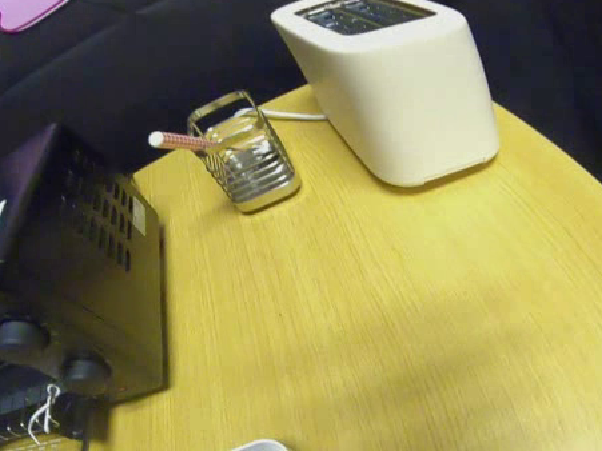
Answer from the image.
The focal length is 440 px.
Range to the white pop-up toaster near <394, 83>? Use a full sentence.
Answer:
Looking through the camera, the white pop-up toaster near <394, 83> is about 11.4 inches away.
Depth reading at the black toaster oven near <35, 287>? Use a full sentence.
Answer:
The estimated depth of the black toaster oven near <35, 287> from the camera is 9.0 inches.
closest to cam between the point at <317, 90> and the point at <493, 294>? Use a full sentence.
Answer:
Comparing the point at <317, 90> with the point at <493, 294>, the nearer to the camera is the point at <493, 294>.
